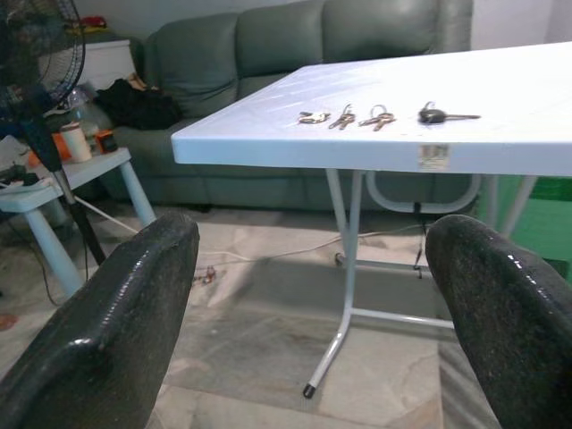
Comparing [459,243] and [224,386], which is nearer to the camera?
[459,243]

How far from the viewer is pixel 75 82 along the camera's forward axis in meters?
1.021

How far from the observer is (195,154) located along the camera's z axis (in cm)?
55.9

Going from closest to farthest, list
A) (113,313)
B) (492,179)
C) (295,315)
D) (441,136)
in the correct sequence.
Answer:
(113,313)
(441,136)
(492,179)
(295,315)

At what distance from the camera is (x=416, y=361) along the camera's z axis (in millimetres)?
974

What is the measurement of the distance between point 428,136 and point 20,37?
93.0 centimetres

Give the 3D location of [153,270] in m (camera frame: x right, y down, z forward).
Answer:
(-0.026, 0.011, 0.069)

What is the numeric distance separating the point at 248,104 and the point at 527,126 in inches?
18.70

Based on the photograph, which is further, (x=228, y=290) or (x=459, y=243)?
(x=228, y=290)

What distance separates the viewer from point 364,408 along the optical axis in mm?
885

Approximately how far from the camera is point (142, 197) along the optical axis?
1588 millimetres

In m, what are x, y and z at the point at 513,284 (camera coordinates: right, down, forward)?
(0.041, 0.014, 0.067)

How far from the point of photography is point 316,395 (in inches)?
36.44

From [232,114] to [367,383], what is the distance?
2.443 ft

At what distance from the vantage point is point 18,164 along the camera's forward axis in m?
1.322

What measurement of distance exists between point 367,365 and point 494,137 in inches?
29.90

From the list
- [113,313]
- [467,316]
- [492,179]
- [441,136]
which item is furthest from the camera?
[492,179]

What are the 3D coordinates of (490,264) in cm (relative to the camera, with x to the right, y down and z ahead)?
(4.0, 1.1, 7.4)

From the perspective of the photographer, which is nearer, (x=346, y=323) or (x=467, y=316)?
(x=467, y=316)

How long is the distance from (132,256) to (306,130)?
0.463m

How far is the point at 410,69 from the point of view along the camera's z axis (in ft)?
2.848

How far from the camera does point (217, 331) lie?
1.141 metres

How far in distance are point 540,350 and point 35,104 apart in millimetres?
1163
